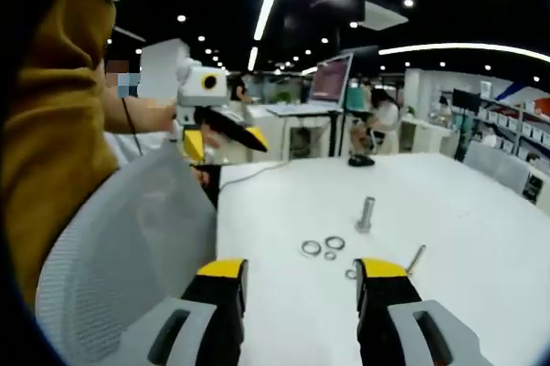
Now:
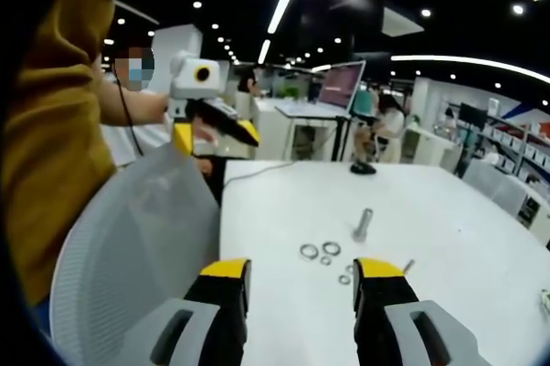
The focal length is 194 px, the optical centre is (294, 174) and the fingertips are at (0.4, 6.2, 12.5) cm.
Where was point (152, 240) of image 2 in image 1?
[148, 242]
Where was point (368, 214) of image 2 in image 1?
[370, 203]
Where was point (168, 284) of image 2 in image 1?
[167, 285]
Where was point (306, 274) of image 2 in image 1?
[309, 270]
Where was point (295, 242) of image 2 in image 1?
[296, 239]
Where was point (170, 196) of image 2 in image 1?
[165, 200]
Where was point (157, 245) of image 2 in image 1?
[154, 247]
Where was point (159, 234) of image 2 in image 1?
[155, 236]
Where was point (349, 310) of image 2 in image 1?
[353, 308]
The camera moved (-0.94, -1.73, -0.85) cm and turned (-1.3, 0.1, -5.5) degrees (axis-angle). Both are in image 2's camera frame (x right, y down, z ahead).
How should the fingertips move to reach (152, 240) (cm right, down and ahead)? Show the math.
In image 1: (148, 242)
Lens distortion: too large to triangulate
Estimated depth ~ 19.5 cm
Right of the camera ~ -18.8 cm
Down from the camera ~ 8.7 cm
From the fingertips = (right, down, depth) - fingertips = (-18.8, 8.7, 19.5) - (0.4, 6.2, 12.5) = (-19.2, 2.5, 7.0) cm
Between the fingers? no
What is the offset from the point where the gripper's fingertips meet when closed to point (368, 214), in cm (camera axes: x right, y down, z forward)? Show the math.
In image 1: (370, 203)
Lens distortion: small
Corrected for the turn = (370, 203) rotated by (1.3, -0.1, 5.5) degrees = (366, 206)
Parallax in y = 206 - 214 = -8 px, too small to triangulate
Estimated depth ~ 32.8 cm
Right of the camera ~ 13.5 cm
Down from the camera ~ 7.3 cm
From the fingertips = (right, down, depth) - fingertips = (13.5, 7.3, 32.8) - (0.4, 6.2, 12.5) = (13.1, 1.1, 20.3) cm
Between the fingers? no
